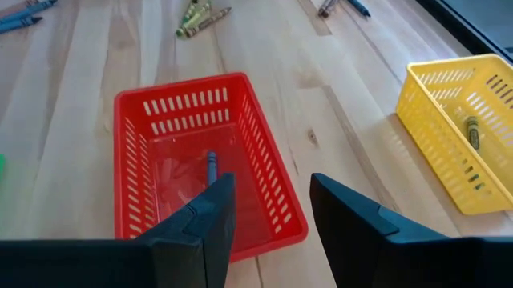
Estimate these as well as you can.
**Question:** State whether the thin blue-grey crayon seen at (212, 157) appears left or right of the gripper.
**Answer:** Left

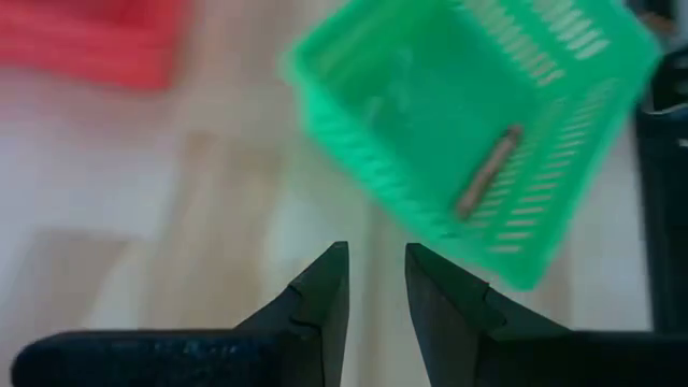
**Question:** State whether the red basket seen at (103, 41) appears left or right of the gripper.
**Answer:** Left

